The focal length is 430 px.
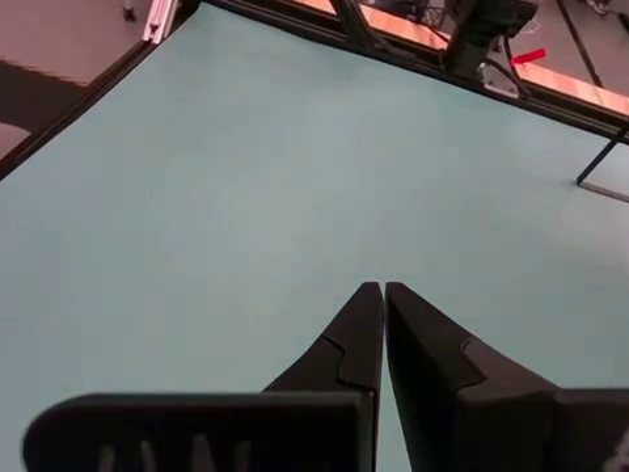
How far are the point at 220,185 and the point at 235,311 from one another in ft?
0.41

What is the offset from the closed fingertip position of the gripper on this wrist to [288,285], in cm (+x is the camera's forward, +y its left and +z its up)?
(22.3, 3.9, -1.9)

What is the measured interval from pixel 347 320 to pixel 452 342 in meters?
0.02

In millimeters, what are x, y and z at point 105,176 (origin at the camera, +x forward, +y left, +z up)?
(365, 170, 49)

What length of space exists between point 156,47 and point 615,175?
0.59 meters

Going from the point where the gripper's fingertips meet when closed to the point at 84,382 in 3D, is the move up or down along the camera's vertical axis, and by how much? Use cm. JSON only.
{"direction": "down", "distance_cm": 6.8}

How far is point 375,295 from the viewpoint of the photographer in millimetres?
95

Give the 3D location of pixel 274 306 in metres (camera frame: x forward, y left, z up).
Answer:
(0.317, 0.028, -0.051)

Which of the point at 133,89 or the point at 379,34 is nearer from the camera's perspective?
the point at 133,89

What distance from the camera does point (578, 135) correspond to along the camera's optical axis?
0.57m

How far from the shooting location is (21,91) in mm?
1662

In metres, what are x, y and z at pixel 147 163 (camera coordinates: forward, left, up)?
(0.384, 0.144, 0.063)

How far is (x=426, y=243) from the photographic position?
389 millimetres

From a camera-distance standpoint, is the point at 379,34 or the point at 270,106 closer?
the point at 270,106

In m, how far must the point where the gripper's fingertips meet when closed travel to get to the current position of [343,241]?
0.26

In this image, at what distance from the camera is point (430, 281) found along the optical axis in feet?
1.18

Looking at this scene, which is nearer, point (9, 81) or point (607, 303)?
point (607, 303)

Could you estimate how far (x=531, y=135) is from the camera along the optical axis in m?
0.54

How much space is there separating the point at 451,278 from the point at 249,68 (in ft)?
1.11

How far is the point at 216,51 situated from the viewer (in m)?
0.52

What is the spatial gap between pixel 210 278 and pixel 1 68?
1911 millimetres

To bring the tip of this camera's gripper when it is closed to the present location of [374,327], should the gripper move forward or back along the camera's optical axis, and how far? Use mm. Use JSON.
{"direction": "back", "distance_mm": 29}

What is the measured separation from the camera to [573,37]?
3.29 m

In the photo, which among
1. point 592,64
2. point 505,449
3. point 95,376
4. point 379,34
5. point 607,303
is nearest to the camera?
point 505,449

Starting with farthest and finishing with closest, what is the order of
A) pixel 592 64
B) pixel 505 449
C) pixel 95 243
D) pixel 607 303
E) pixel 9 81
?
pixel 592 64
pixel 9 81
pixel 607 303
pixel 95 243
pixel 505 449

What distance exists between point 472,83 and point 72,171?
0.50 m

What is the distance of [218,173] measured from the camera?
1.288 ft
